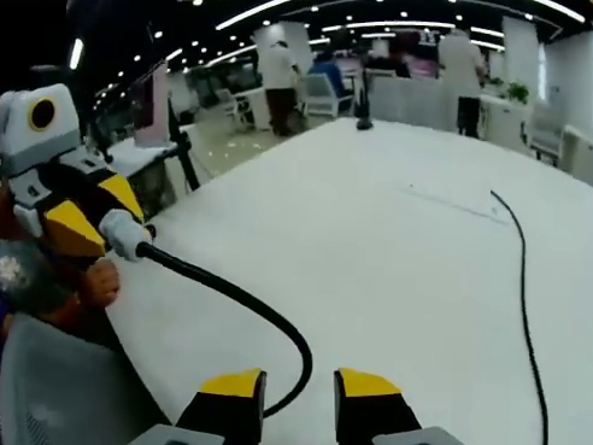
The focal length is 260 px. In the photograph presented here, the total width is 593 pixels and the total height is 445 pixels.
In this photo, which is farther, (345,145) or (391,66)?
(391,66)

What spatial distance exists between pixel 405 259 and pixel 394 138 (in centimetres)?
63.7

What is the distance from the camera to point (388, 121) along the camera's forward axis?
1.134m

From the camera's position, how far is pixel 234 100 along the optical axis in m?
3.920

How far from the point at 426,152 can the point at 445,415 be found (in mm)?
719

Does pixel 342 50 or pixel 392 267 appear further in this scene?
pixel 342 50

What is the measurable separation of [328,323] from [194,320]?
180 millimetres

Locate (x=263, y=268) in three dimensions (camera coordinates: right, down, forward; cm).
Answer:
(-5.0, 6.9, 38.0)

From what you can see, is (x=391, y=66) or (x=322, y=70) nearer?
(x=391, y=66)

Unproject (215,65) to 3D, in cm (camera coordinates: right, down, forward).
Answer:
(-179.3, -361.8, 480.0)

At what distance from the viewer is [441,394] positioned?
18.4 cm

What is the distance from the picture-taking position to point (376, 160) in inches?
26.39

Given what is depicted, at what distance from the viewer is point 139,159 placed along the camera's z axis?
0.564 meters

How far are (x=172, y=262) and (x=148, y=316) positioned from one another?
301mm

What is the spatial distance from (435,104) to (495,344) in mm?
1117

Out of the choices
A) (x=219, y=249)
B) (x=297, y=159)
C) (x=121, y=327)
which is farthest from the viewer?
(x=297, y=159)

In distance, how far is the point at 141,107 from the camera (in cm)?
63.8

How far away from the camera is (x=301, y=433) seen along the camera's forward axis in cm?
17.9

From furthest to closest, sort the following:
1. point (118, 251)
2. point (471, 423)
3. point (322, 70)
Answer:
point (322, 70)
point (471, 423)
point (118, 251)

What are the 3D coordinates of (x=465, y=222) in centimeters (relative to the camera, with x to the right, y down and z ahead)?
(31.6, -0.8, 40.2)

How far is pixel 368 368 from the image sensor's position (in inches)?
9.02

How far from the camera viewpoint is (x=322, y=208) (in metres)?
0.498

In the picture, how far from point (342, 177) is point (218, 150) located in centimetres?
339.5
